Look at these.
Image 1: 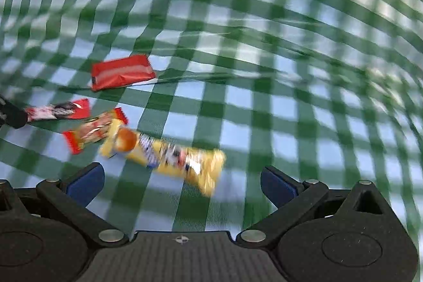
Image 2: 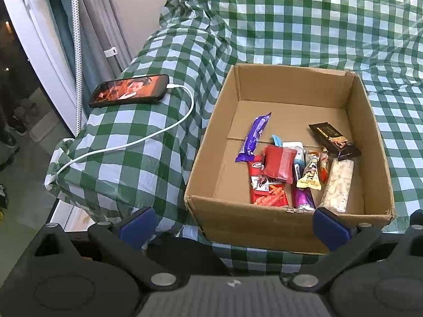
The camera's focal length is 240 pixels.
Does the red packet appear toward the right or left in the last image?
right
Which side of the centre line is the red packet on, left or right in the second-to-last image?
left
